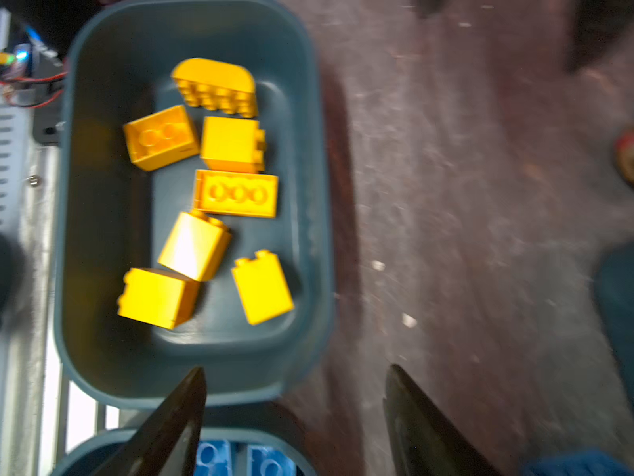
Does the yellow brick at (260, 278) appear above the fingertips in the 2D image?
yes
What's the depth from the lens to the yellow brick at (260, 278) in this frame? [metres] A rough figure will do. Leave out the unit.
0.19
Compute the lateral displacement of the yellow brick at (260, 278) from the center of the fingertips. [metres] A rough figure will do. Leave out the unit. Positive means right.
-0.02
